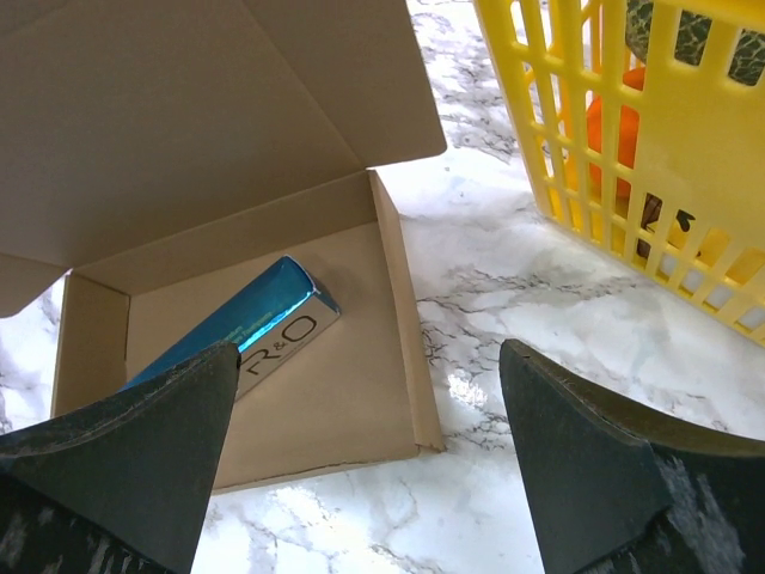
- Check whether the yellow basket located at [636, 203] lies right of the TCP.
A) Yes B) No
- A
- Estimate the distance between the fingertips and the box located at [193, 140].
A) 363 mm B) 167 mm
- B
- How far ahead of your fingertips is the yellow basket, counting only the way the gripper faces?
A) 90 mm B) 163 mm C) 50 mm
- A
